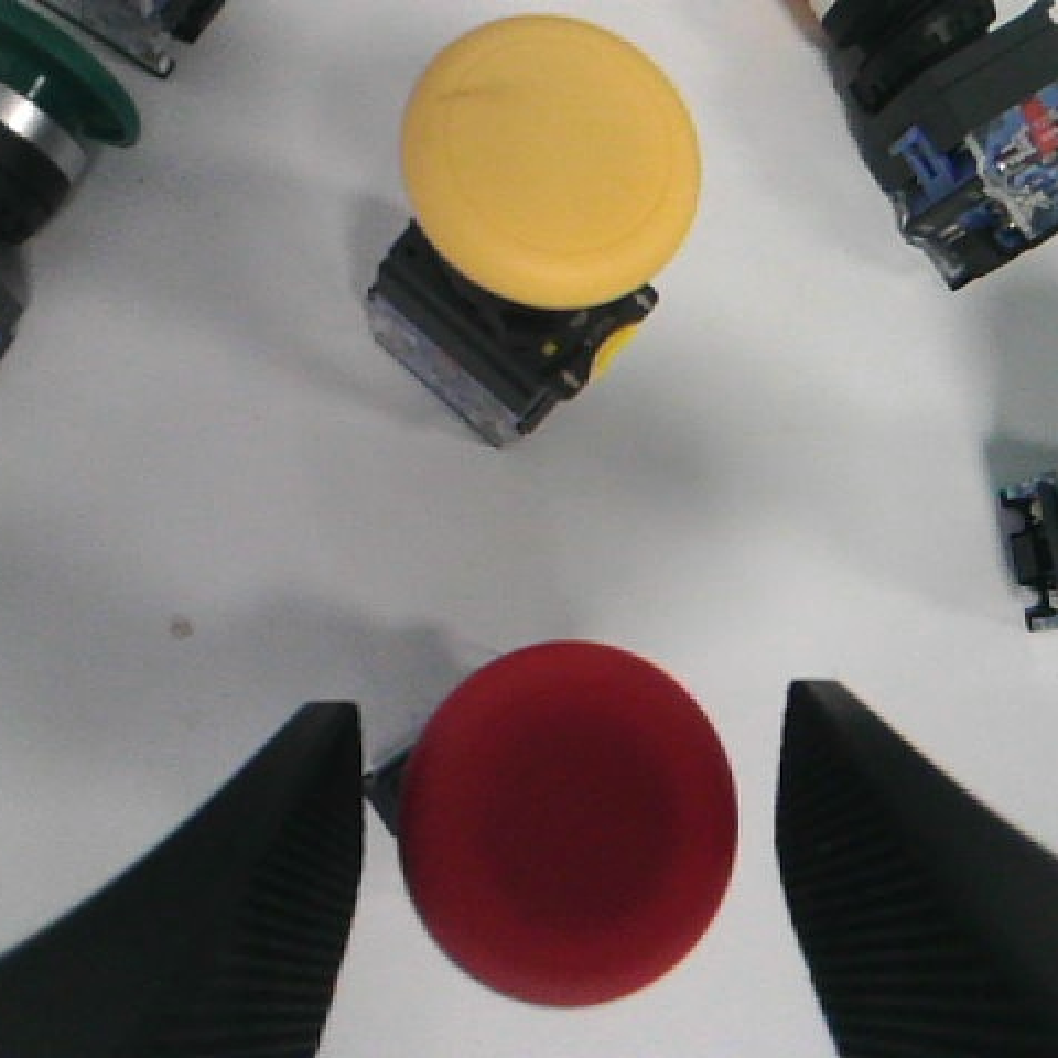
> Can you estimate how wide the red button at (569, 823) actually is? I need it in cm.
Roughly 3.9 centimeters.
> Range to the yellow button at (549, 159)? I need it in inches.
I'd estimate 5.4 inches.
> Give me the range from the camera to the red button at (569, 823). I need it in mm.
Close to 122 millimeters.
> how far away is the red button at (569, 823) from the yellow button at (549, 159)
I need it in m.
About 0.081 meters.
